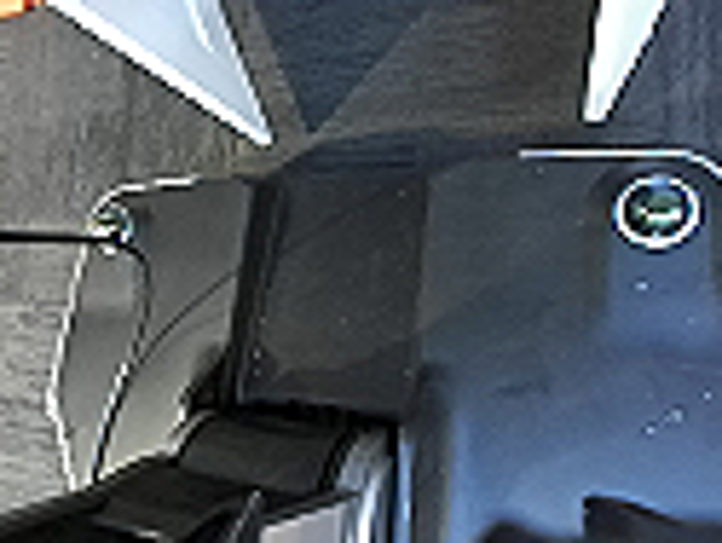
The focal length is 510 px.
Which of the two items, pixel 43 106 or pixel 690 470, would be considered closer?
pixel 690 470

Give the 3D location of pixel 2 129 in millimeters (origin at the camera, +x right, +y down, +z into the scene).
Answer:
(-755, -299, 1036)

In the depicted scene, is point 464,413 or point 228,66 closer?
point 464,413

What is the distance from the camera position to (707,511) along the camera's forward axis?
0.338 meters

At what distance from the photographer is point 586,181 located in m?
0.413

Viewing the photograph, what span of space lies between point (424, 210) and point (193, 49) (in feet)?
1.252

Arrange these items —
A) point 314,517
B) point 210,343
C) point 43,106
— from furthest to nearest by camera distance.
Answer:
point 43,106 → point 210,343 → point 314,517

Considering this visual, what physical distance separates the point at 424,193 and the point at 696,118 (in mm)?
382

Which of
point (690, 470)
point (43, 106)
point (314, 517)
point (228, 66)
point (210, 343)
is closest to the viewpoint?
point (314, 517)

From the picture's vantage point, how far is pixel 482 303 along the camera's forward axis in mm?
419

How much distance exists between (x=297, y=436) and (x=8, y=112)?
105.8 cm

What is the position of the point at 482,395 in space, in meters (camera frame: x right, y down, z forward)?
(0.096, 0.098, 0.400)

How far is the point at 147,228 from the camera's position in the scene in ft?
1.845

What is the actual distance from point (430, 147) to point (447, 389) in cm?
42.6

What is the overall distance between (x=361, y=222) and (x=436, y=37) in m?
0.390

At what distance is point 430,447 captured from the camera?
0.402 meters

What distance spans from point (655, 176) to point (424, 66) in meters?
0.446

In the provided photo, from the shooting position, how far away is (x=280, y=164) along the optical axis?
0.812m

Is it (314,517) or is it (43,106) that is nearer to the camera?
(314,517)

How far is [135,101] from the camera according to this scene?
0.922 metres

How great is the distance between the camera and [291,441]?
375 millimetres

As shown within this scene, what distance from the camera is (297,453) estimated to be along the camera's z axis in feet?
1.192

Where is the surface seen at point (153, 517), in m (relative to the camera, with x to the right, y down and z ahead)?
(-0.117, 0.138, 0.277)
